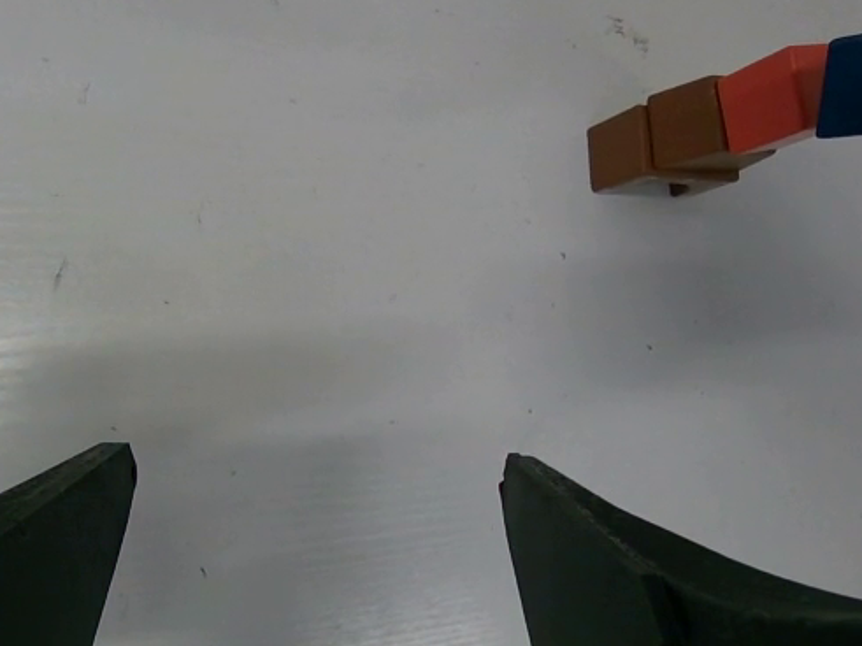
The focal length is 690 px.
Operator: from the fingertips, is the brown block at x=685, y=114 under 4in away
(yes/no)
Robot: no
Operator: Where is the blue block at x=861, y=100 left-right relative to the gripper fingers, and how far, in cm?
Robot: right by 16.7
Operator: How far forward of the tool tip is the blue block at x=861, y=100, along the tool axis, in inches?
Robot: 4.9
